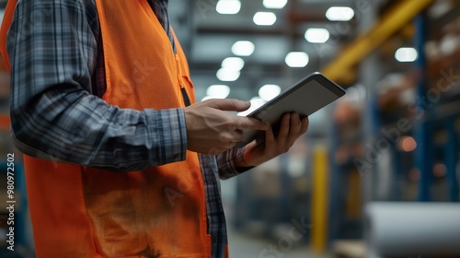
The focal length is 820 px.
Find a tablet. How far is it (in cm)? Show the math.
Location: (295, 102)
Edges: (235, 145), (333, 82)
Apparent span = sqrt((333 - 235)**2 + (145 - 82)**2) = 117 px
Physical span ~ 22.4 cm
Depth = focal length * physical span / apparent span = 820 * 22.4 / 117 = 157.0 cm
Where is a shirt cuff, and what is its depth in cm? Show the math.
Location: (167, 134)
Edges: (163, 110), (171, 162)
Apparent span = sqrt((171 - 163)**2 + (162 - 110)**2) = 53 px
Physical span ~ 9.4 cm
Depth = focal length * physical span / apparent span = 820 * 9.4 / 53 = 145.4 cm
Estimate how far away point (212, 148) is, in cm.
149.4
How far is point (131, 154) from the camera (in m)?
1.435
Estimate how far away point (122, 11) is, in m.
1.580
